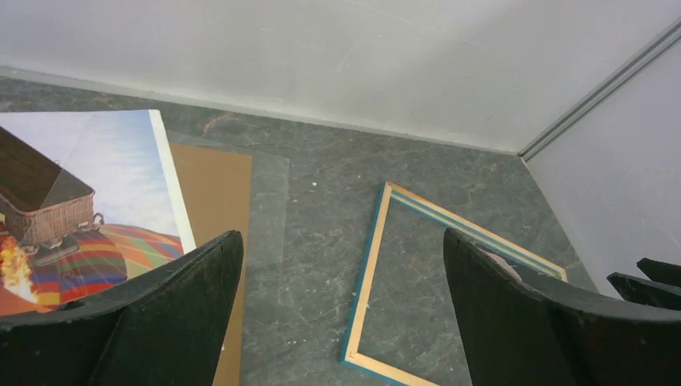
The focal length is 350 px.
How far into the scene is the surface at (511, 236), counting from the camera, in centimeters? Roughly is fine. 75 centimeters.
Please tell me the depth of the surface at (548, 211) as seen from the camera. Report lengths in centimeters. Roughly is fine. 86 centimeters.
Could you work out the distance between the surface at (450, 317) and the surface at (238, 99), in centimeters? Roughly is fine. 54 centimeters.
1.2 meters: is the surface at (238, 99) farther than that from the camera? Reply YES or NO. NO.
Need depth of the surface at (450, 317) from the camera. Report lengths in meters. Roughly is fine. 0.57 meters.
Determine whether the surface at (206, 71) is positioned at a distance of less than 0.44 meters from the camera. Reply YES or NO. NO.
